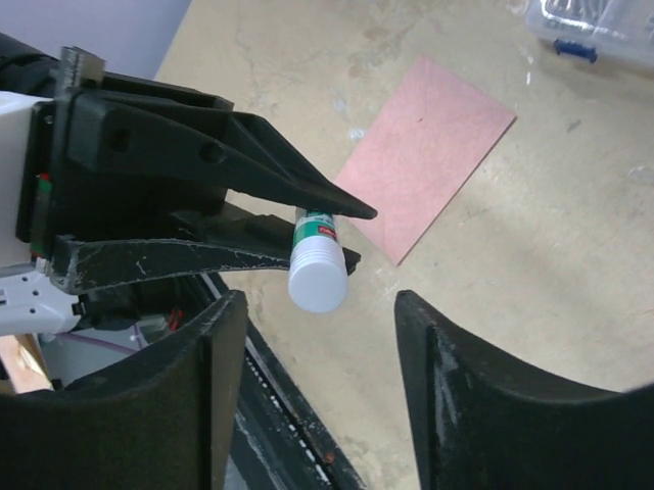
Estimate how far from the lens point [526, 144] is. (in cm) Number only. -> 35.7
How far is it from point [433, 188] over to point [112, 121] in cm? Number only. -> 31.0
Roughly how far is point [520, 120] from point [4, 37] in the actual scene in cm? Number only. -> 34.3
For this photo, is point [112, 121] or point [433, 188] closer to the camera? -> point [112, 121]
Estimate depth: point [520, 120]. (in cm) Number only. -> 35.9
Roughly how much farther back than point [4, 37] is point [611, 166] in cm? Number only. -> 12.2
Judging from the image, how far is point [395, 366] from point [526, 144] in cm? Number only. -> 23.1
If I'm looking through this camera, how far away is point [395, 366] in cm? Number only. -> 42.6
